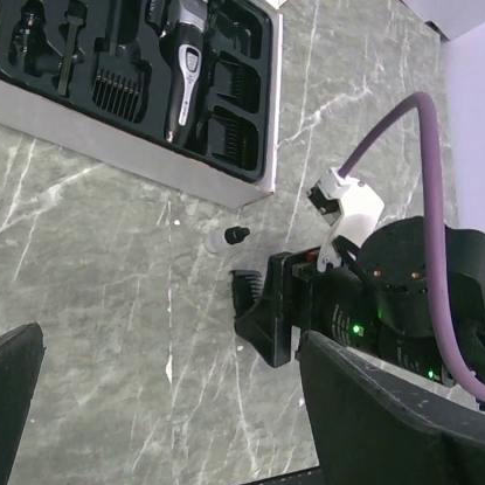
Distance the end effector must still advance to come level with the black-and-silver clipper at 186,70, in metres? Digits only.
0.327
